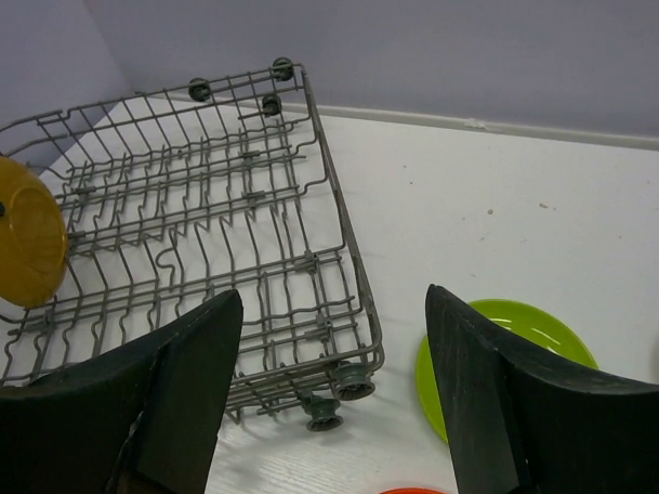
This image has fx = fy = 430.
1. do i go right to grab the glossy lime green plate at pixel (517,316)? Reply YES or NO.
YES
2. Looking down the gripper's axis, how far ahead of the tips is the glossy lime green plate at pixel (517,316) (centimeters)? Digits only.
12.1
